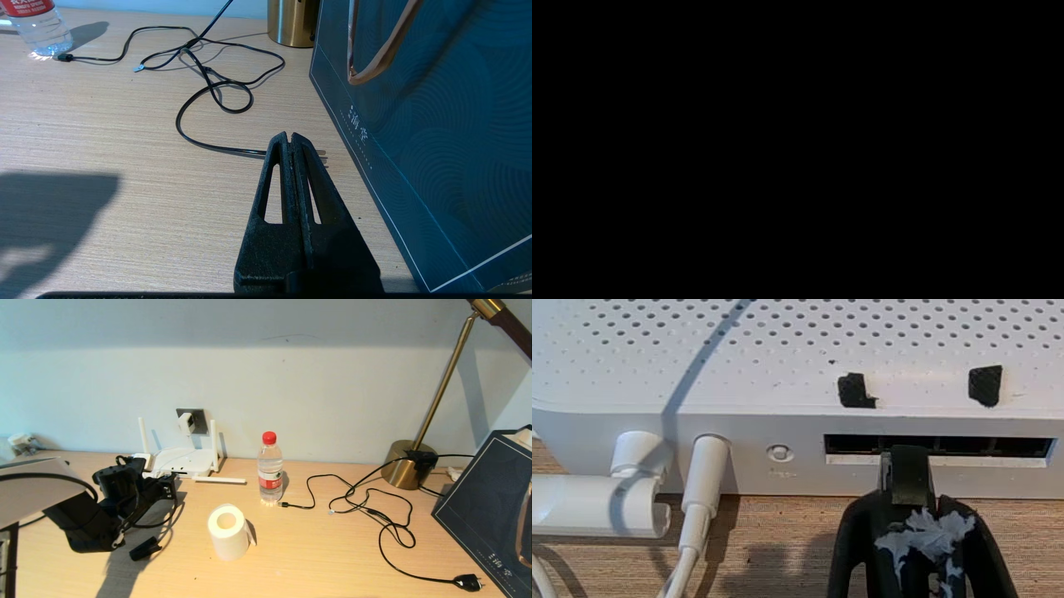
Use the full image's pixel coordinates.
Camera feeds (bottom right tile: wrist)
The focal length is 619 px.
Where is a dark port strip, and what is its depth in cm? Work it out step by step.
Location: (988, 449)
Edge pixels: (825, 444), (1052, 448)
Apparent size = √((1052 - 825)² + (448 - 444)²) = 227 px
True size ≈ 5.6 cm
Depth = focal length · true size / apparent size = 619 · 5.6 / 227 = 15.3 cm
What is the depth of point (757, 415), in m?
0.139
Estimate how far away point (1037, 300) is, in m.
0.154
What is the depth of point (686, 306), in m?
0.154
